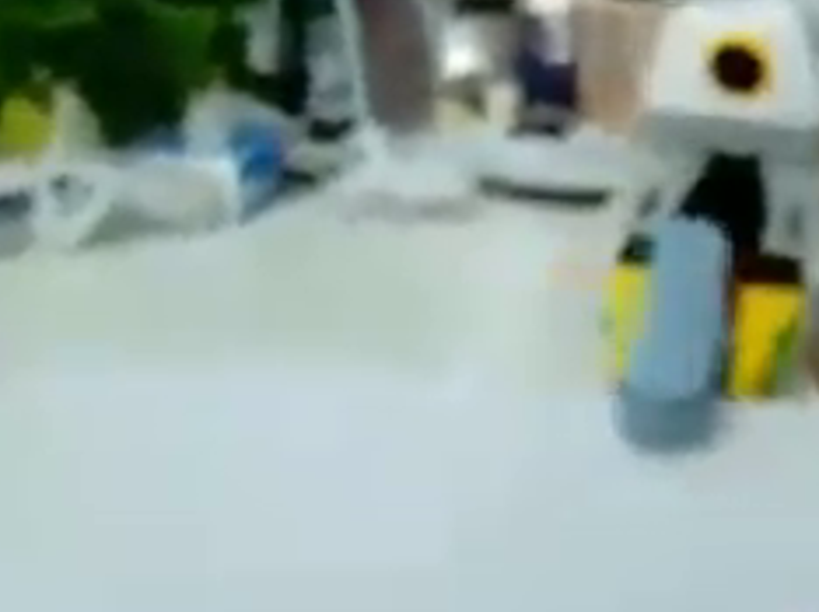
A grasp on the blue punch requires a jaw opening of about 2.3 centimeters.
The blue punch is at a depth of 18.8 centimeters.
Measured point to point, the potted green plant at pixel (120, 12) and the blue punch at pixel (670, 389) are 46.2 centimeters apart.
